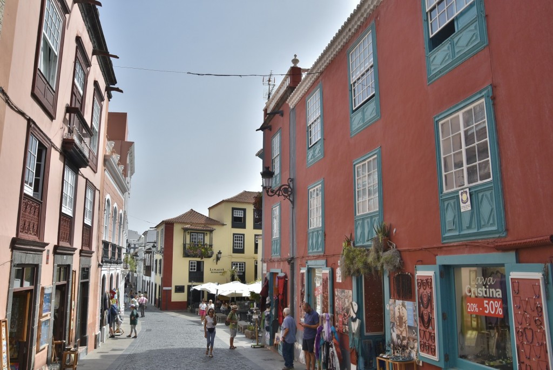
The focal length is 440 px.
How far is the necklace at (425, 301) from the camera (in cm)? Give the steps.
Endpoints: (425, 292), (425, 309)
Actual size ≈ 28.6 cm
Size in pixels = 309 - 292 = 17 px
Depth = focal length × actual size / size in pixels = 440 × 28.6 / 17 = 740.2 cm
